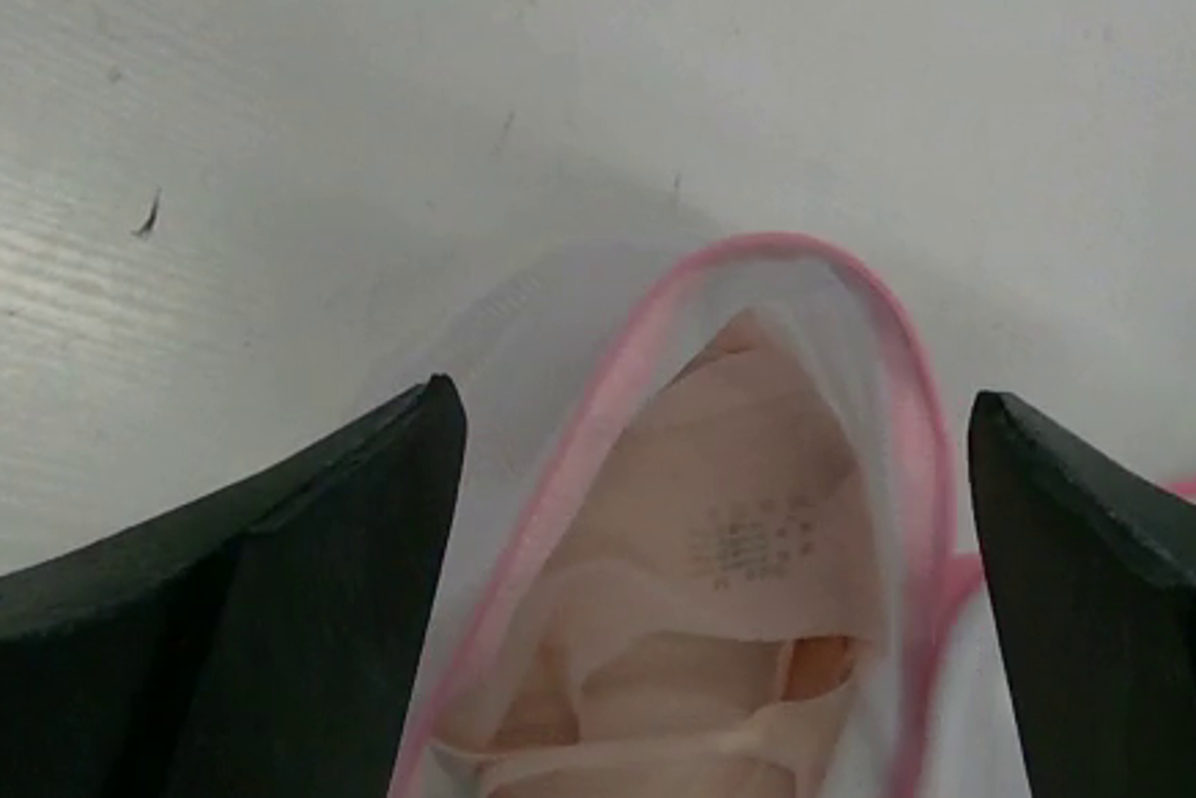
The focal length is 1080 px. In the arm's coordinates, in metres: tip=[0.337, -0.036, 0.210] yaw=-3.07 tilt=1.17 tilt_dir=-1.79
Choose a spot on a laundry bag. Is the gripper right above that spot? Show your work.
Laundry bag: pixel (670, 692)
Going straight down, the gripper lands at: (353, 449)
Gap right in the image ~ 0.080 m
Gap up in the image ~ -0.066 m
Image right, in the arm's axes = (cos(yaw), sin(yaw)) = (cos(-3.07), sin(-3.07)) = (-0.997, -0.072)
Image up, in the arm's axes = (-sin(yaw), cos(yaw)) = (0.072, -0.997)
Move = gap right * image right + gap up * image up = 0.080 * (-0.997, -0.072) + (-0.066) * (0.072, -0.997) = (-0.085, 0.060) m
New position = tip + move = (0.337, -0.036) + (-0.085, 0.060) = (0.252, 0.024) m
Length of the move = sqrt((-0.085)**2 + 0.060**2) = 0.104 m
Lined up (within 0.02 m)? 0.104 >= 0.02, so no
